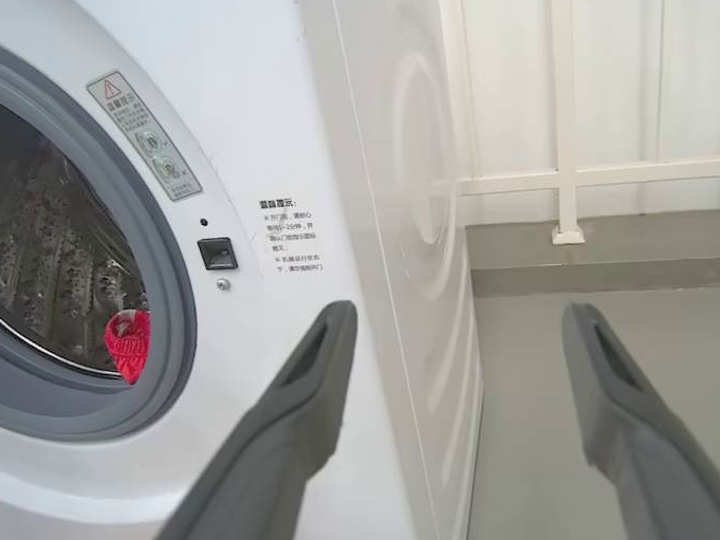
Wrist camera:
[request] I'm trying to figure out how much farther back point (548,192) is than point (144,356). Any idea, in centimeters? Number only.
[reply] 79.8
[request] Tell me by how much point (668,77) is farther from the camera than point (8,444). (in centimeters) Number only.
[reply] 57.2
[request] Point (110,5) — depth, in centimeters? Number only.
[reply] 29.1
[request] Could you work out the distance between point (110,5) and point (144,356), in centimeters? Number only.
[reply] 33.8
[request] Which is nearer in depth, point (625,301) or point (95,439)?
[reply] point (95,439)
[request] Point (95,439) and point (668,77): distance, in centimeters? Number only.
[reply] 126.7
